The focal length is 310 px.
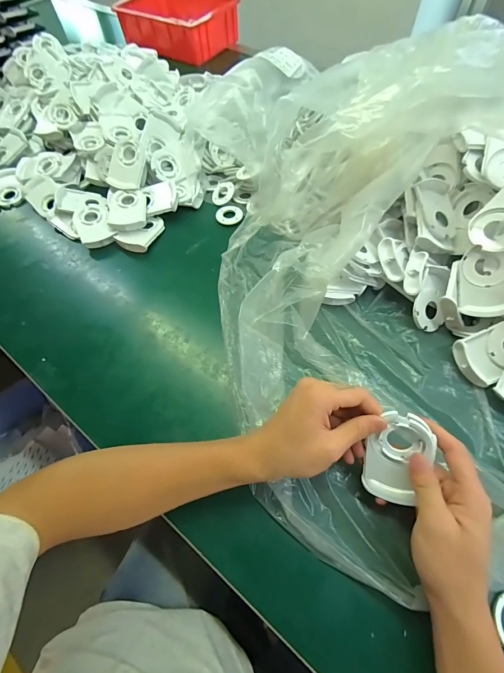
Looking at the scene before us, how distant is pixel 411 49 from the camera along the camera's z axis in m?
0.41

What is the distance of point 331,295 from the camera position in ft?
1.40

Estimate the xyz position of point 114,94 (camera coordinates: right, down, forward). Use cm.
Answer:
(-25.7, -45.0, 58.5)

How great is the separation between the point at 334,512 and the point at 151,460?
18.4cm

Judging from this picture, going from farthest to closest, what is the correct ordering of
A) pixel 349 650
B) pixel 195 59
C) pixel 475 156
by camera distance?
pixel 195 59
pixel 475 156
pixel 349 650

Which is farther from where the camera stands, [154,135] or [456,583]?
[154,135]

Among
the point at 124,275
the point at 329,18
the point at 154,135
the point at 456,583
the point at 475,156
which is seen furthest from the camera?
the point at 329,18

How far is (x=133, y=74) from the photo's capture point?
2.209 feet

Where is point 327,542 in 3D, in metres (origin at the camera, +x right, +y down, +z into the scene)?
(0.069, 0.187, 0.285)

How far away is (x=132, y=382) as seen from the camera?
0.39 m

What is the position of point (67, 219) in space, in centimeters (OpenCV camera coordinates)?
(-31.3, -19.7, 53.2)

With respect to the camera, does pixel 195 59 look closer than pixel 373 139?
No

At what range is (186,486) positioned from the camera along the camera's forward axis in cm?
28.2

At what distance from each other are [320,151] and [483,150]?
0.644ft

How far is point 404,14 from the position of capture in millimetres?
1290

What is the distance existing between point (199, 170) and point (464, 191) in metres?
0.42

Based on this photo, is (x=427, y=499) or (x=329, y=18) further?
(x=329, y=18)

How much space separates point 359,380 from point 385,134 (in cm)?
30.7

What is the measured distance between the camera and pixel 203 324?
42.7 centimetres

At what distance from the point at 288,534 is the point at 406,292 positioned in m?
0.31

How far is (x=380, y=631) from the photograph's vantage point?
268mm

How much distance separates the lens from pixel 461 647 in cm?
22.0

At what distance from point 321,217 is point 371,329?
17.4cm
